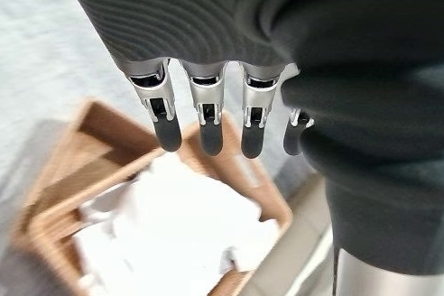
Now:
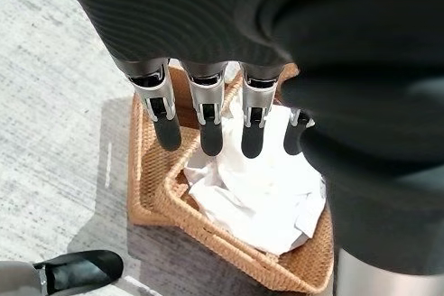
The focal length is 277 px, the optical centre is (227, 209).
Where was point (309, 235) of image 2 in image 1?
out of view
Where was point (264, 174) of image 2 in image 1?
[159, 238]
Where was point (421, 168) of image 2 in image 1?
on the gripper
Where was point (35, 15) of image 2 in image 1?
[9, 21]
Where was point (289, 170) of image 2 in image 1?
[187, 240]
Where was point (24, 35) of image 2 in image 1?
out of view
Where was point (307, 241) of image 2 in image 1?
out of view
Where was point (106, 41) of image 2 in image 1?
on the gripper
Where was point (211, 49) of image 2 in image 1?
on the gripper
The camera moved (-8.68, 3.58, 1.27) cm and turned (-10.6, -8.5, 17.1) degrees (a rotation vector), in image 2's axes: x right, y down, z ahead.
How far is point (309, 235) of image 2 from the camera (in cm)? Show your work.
Same point in image 1: out of view, so can't triangulate
Estimated depth: about 45.1 cm
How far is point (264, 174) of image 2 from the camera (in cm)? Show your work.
Same point in image 1: (159, 238)
Lens distortion: small
With the camera's turn undone = (159, 238) rotated by (10.6, 8.5, -17.1) degrees = (205, 199)
Disparity in x = 205 - 264 = -59 px
Pixels from centre = 205 - 227 = -22 px
Depth = (focal length * move right - pixels from centre * move ahead) / disparity = (277 * (-8.68) - (-22) * 1.27) / (-59) = (-2404.36 - (-27.94)) / (-59) = -2376.42 / (-59) = 40.3 cm
